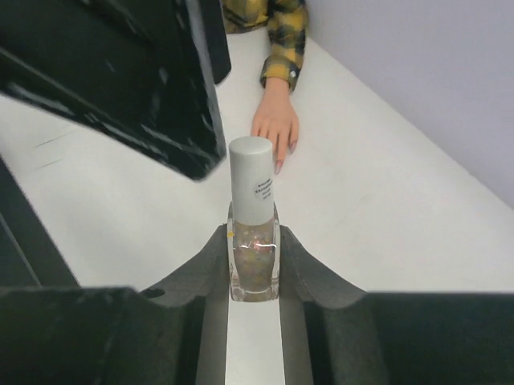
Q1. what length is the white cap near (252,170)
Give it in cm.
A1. 3.3 centimeters

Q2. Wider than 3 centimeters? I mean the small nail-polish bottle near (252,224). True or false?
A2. False

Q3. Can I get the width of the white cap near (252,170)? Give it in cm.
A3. 1.5 centimeters

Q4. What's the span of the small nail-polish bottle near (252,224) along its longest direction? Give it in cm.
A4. 6.4 centimeters

